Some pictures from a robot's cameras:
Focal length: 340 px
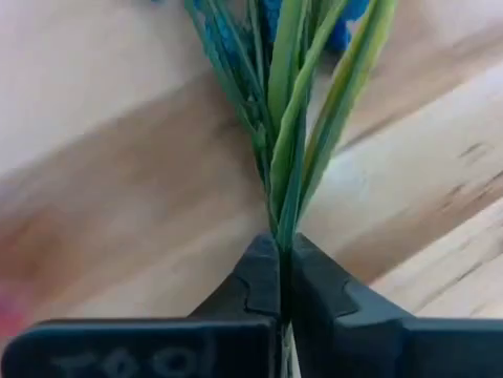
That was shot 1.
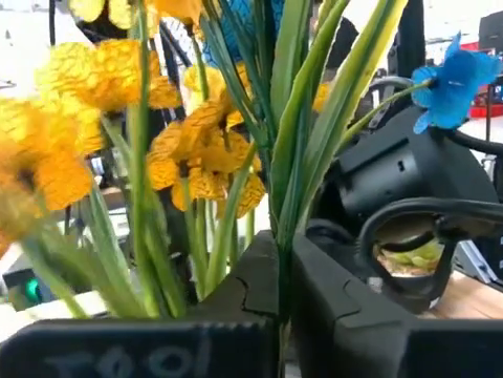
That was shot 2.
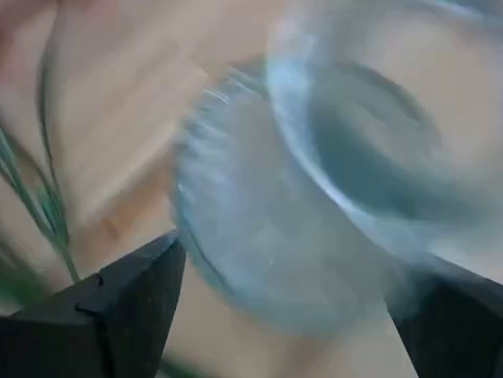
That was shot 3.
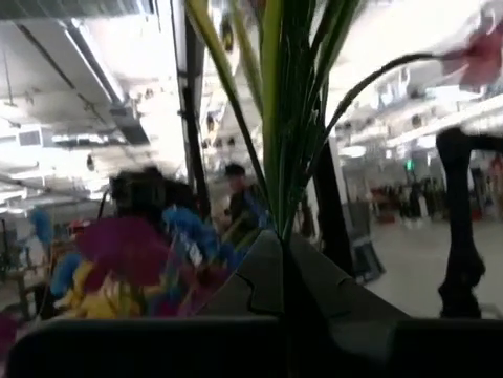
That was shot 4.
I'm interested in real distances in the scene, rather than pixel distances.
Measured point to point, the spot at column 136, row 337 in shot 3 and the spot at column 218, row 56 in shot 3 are 13.2 centimetres apart.
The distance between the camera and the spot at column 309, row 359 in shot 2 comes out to 7.4 centimetres.
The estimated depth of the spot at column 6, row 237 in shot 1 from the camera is 9.4 centimetres.
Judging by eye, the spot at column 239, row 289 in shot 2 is 6.8 centimetres from the camera.
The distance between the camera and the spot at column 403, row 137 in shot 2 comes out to 18.9 centimetres.
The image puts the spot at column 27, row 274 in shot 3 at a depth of 13.3 centimetres.
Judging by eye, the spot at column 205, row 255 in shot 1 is 10.2 centimetres from the camera.
